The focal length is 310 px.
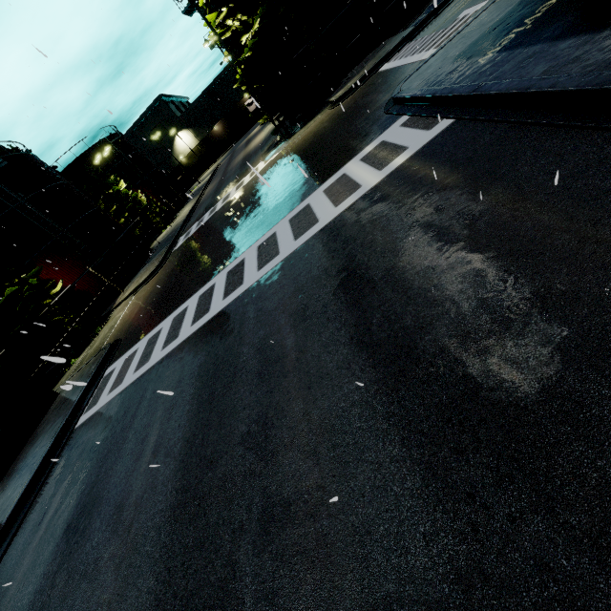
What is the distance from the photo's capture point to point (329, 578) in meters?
2.73

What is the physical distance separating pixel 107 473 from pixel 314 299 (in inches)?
239

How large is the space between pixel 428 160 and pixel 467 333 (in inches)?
182

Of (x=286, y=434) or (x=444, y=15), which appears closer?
(x=286, y=434)

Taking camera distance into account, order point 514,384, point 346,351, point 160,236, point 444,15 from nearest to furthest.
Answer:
point 514,384
point 346,351
point 444,15
point 160,236

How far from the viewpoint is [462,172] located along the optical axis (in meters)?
5.39

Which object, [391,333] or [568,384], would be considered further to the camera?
[391,333]

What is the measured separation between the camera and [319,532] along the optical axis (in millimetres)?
3045

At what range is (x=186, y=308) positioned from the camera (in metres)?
11.0

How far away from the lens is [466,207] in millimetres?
4727

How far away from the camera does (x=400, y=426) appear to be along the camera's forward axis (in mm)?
3199

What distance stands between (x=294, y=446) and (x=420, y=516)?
1.74 meters

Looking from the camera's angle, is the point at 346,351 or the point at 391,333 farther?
the point at 346,351

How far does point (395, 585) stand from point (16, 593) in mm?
8143

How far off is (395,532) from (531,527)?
1024mm

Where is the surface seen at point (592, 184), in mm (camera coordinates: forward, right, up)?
(3559, 3342, 1407)

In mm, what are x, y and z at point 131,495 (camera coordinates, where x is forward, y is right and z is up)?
(5637, -3215, -3497)

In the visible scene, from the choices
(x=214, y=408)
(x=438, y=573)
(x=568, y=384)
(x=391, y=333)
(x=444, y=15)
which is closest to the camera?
(x=438, y=573)

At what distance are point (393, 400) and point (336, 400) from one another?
81cm

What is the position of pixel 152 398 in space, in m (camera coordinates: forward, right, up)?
(7.84, -3.93, -2.39)

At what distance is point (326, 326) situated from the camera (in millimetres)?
5070

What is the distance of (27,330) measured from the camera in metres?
18.9

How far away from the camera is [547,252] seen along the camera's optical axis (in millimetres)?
3379
